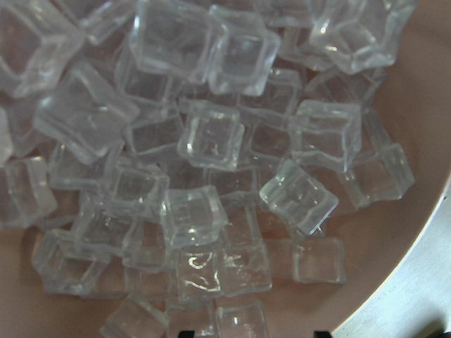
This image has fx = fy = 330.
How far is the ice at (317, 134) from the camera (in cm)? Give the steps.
Physical span: about 2.9 cm
Edge pixels: (290, 132), (360, 138)
Span in pixels = sqrt((360 - 290)^2 + (138 - 132)^2) = 70 px
Distance = focal length * physical span / span in pixels = 330 * 2.9 / 70 = 13.7 cm
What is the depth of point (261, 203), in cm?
16.5
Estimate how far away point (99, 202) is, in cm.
13.7
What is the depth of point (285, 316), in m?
0.174
